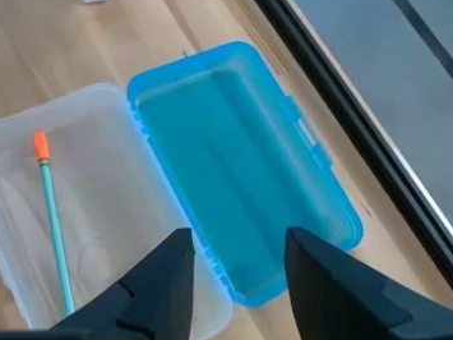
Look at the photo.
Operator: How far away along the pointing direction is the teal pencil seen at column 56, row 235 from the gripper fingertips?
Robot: 19.1 centimeters
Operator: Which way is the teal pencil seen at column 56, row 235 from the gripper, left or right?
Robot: left
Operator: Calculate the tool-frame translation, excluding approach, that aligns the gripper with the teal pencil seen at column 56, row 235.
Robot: 12.7 centimeters to the left, then 10.3 centimeters down
